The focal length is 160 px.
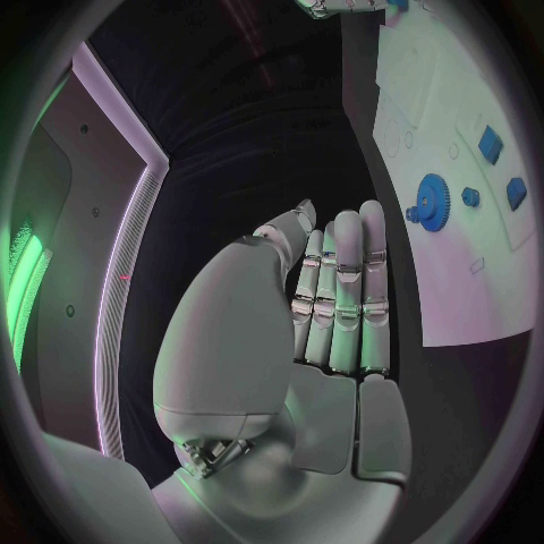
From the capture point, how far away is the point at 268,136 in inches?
39.41

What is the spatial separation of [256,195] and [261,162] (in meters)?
0.241

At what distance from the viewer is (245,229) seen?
80.7cm

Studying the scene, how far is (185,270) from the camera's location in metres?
0.856

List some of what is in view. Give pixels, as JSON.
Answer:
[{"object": "blue gear", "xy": [432, 203]}]

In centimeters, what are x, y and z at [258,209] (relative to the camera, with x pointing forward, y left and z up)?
(82.5, 8.5, 28.1)

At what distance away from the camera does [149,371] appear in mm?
718

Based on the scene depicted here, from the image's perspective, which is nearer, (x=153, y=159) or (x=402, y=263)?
(x=402, y=263)

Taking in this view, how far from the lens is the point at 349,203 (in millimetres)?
681

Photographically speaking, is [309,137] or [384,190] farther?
[309,137]

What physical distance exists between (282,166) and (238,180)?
30.2 centimetres

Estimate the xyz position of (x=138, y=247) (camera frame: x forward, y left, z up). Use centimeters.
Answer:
(106.4, 121.9, 17.9)

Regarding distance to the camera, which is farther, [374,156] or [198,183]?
[198,183]

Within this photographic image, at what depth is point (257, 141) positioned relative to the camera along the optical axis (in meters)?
1.020

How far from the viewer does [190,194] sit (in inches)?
42.34

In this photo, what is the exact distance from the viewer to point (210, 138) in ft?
4.159

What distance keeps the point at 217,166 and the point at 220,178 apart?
6.42 inches

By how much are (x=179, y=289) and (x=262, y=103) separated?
137.2cm
